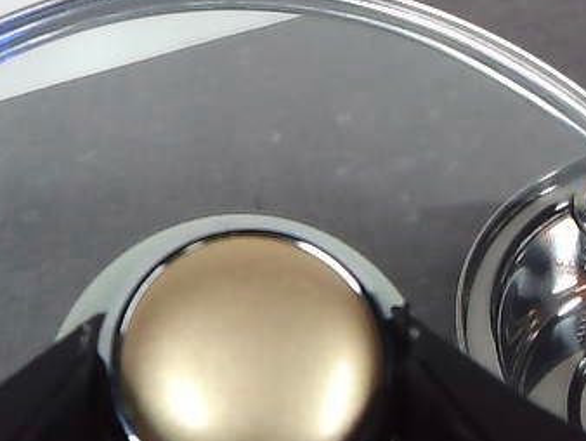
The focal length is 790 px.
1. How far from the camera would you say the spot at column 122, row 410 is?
Roughly 10.8 centimetres.
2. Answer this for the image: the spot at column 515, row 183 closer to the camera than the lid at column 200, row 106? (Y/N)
Y
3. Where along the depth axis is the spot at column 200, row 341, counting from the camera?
11.0 centimetres, roughly.
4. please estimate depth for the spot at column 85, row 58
About 86.0 centimetres from the camera.
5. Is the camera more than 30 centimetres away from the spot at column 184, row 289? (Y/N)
N
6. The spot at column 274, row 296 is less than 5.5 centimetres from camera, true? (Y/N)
N
